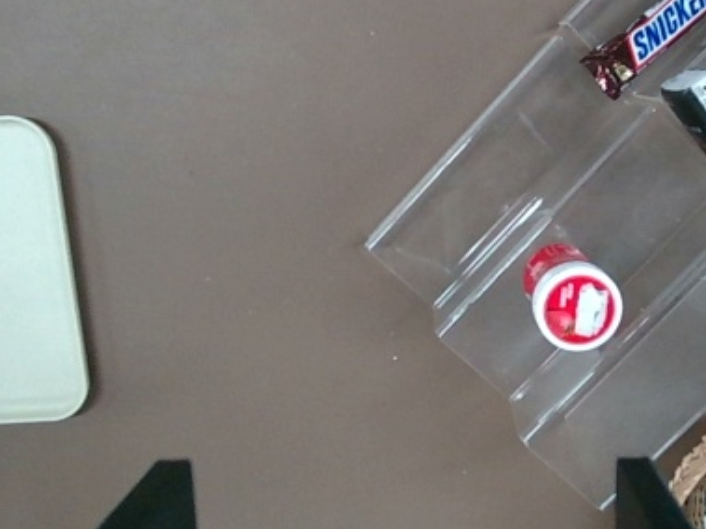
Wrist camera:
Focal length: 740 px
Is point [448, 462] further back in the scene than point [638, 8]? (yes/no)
Yes.
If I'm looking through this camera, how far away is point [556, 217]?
58.0 centimeters.
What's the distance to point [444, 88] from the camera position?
58.0 centimeters.
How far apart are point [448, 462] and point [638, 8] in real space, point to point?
41.1 centimeters.
